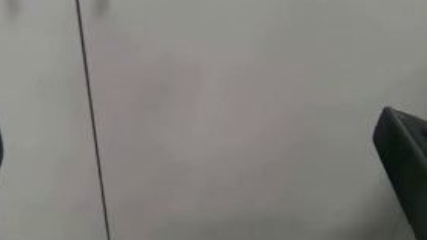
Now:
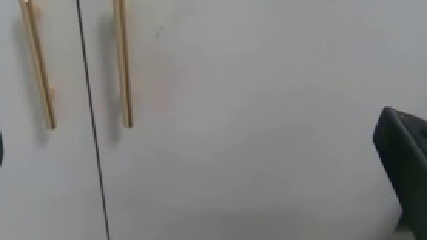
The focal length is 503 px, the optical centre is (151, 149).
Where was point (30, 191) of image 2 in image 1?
[2, 84]
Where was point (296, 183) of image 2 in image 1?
[320, 77]
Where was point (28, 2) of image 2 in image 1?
out of view
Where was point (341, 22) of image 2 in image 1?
out of view
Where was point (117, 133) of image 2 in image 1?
out of view
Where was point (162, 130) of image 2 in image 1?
out of view
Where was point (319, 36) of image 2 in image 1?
out of view
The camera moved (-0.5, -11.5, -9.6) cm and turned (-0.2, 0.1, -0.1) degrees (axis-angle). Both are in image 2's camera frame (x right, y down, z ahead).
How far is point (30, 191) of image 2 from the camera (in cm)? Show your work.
Match in image 1: (2, 84)
Lens distortion: small
With the camera's turn undone = (2, 84) rotated by (0.2, -0.1, 0.1) degrees = (1, 82)
Parallax in y = 82 - 191 = -109 px
Pixels from centre = 82 - 149 = -67 px
Depth = (focal length × move down - pixels from centre × move ahead) / parallax = (503 × (-11.5) - (-67) × (-9.6)) / (-109) = (-5784.5 - 643.2) / (-109) = -6427.7 / (-109) = 59.0 cm
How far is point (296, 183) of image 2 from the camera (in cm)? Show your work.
Match in image 1: (320, 77)
Lens distortion: small
With the camera's turn undone = (320, 77) rotated by (0.2, -0.1, 0.1) degrees = (319, 76)
Parallax in y = 76 - 183 = -107 px
Pixels from centre = 76 - 149 = -73 px
Depth = (focal length × move down - pixels from centre × move ahead) / parallax = (503 × (-11.5) - (-73) × (-9.6)) / (-107) = (-5784.5 - 700.8) / (-107) = -6485.3 / (-107) = 60.6 cm
